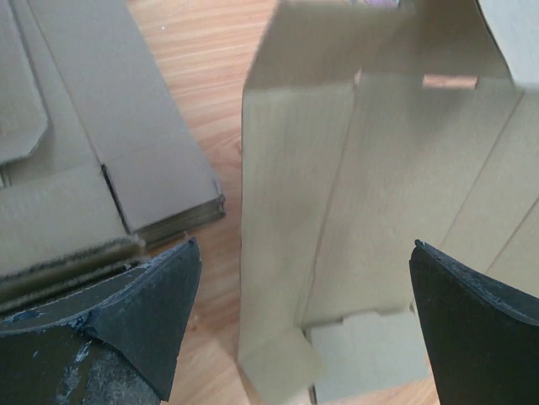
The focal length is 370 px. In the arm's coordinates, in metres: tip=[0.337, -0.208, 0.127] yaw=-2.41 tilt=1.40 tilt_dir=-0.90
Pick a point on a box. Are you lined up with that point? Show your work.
Box: pixel (80, 170)
Spot straight below the gripper: (242, 308)
Offset right in the image ≈ -0.108 m
Offset up in the image ≈ 0.058 m
Image right, in the arm's axes = (cos(yaw), sin(yaw)) = (cos(-2.41), sin(-2.41)) = (-0.744, -0.668)
Image up, in the arm's axes = (-sin(yaw), cos(yaw)) = (0.668, -0.744)
Move = offset right × image right + offset up × image up = -0.108 × (-0.744, -0.668) + 0.058 × (0.668, -0.744) = (0.119, 0.029) m
New position = tip + move = (0.337, -0.208) + (0.119, 0.029) = (0.456, -0.179) m
Length of the move = √(0.119² + 0.029²) = 0.122 m
Lined up (within 0.02 m)? 0.122 ≥ 0.02, so no
